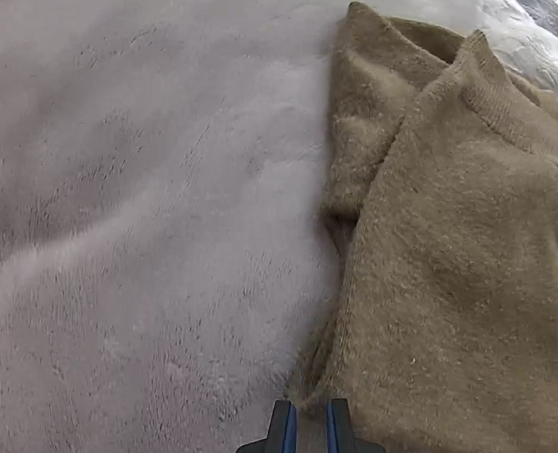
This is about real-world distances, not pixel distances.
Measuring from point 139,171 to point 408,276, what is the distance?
121mm

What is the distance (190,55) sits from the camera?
17.7 cm

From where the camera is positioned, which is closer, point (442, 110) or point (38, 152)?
point (38, 152)

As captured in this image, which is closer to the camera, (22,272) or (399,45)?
(22,272)

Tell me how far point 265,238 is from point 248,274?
0.017m

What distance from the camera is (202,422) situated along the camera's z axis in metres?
0.125

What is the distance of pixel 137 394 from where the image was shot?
0.123m

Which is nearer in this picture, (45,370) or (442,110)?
(45,370)

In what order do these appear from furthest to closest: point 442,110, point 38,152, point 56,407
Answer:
1. point 442,110
2. point 38,152
3. point 56,407

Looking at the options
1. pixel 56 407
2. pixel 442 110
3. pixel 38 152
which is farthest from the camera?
pixel 442 110

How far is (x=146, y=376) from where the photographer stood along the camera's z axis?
126 mm

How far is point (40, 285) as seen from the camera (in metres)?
0.127

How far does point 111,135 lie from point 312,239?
0.098m

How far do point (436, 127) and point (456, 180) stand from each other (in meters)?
0.031

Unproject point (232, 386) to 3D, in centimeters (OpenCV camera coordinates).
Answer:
(-1.8, 5.8, 13.3)

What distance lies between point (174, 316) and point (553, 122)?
0.302 metres

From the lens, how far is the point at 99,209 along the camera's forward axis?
143mm

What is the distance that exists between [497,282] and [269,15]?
0.631 feet

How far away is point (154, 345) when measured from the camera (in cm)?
13.1

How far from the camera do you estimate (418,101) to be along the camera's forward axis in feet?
0.635

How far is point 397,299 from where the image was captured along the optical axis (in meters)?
0.152

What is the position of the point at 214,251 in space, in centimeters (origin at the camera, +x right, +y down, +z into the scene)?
(-2.5, 0.9, 15.0)

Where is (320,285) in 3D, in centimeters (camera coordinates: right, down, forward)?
(1.7, 2.4, 15.7)
